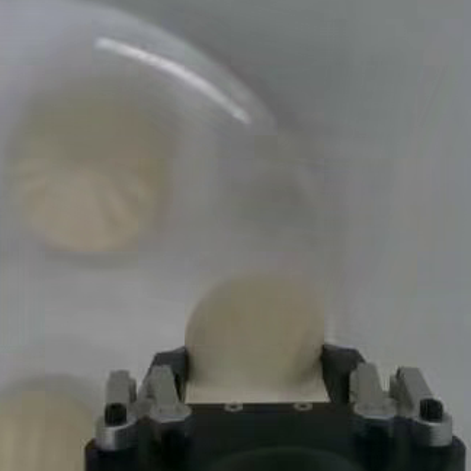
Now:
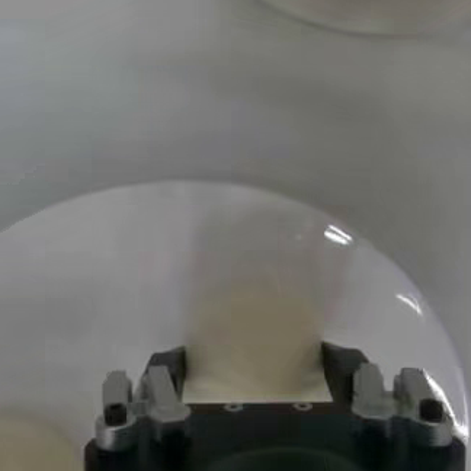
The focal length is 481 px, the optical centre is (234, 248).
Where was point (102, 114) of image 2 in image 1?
out of view
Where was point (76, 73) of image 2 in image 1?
out of view
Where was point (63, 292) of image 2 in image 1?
out of view
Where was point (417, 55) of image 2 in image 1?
out of view
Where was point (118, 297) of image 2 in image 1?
out of view
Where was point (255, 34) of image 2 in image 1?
out of view
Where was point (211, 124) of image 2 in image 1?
out of view
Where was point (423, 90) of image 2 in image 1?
out of view
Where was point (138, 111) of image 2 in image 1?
out of view
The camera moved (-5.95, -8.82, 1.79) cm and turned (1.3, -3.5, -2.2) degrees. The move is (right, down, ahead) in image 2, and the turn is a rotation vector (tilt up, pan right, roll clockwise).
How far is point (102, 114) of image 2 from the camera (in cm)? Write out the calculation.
Same point in image 1: out of view, so can't triangulate
Depth ≈ 23.0 cm
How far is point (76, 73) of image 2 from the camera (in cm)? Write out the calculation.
Same point in image 1: out of view, so can't triangulate
Depth ≈ 22.7 cm
